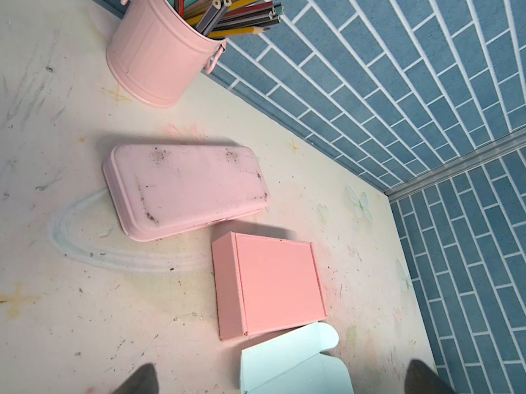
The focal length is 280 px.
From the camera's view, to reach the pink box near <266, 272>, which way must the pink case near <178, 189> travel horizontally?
right
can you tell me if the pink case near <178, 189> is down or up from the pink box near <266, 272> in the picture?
up
